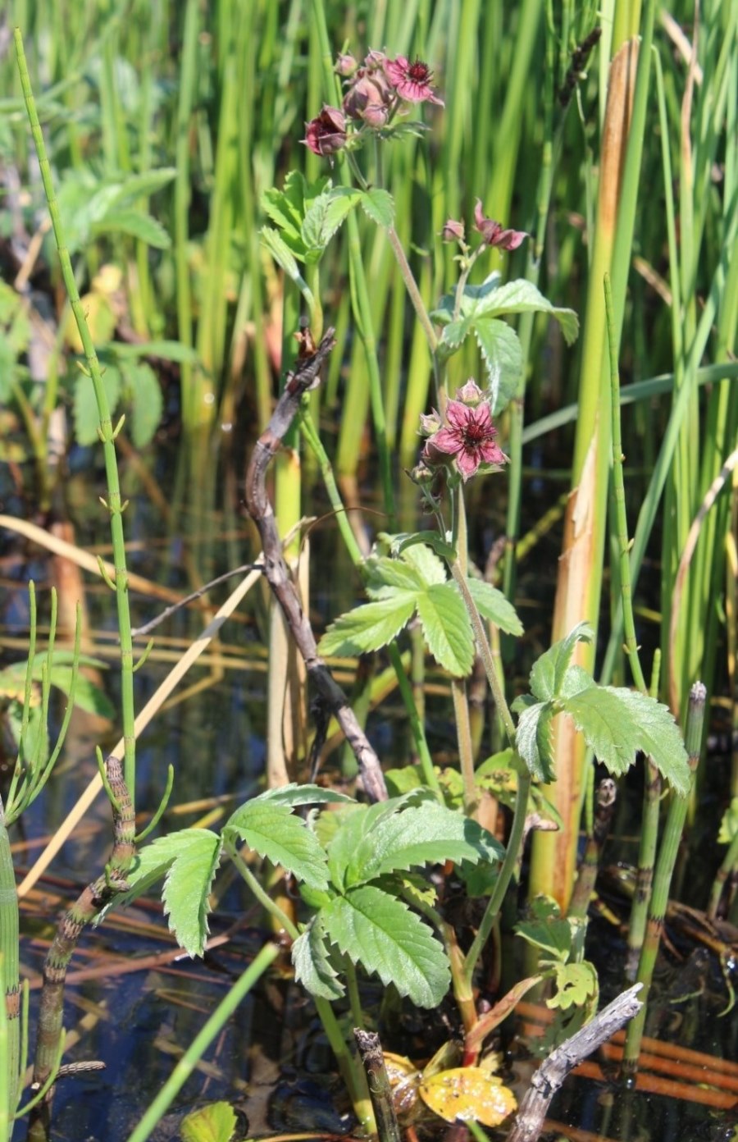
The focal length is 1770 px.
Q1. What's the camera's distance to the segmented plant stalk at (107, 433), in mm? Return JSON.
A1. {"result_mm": 558}

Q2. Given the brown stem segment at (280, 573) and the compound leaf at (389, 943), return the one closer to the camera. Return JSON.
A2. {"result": "compound leaf"}

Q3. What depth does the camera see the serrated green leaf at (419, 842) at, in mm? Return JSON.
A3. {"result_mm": 635}

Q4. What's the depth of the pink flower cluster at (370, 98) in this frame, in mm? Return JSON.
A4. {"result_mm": 627}

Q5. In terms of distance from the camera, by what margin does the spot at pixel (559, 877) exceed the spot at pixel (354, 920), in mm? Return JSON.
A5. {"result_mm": 131}

